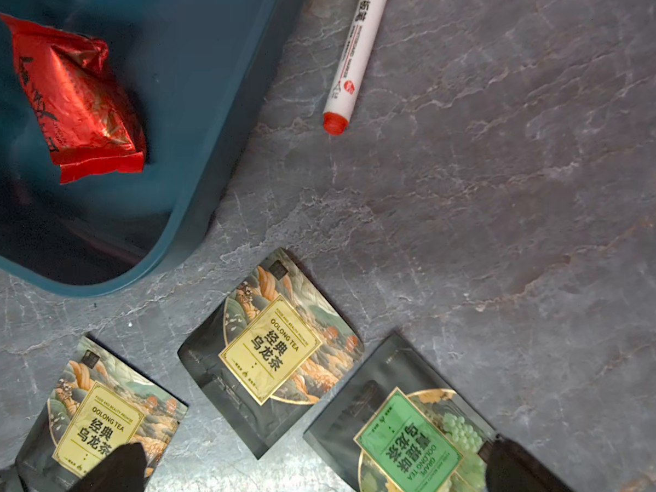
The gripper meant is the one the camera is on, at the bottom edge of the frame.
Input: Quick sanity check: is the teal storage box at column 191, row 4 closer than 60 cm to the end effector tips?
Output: yes
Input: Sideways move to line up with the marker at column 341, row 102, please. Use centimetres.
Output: right: 1.6 cm
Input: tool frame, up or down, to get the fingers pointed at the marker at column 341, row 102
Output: up
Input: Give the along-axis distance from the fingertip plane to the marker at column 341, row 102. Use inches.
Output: 6.5 in
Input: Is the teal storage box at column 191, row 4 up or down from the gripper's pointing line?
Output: up
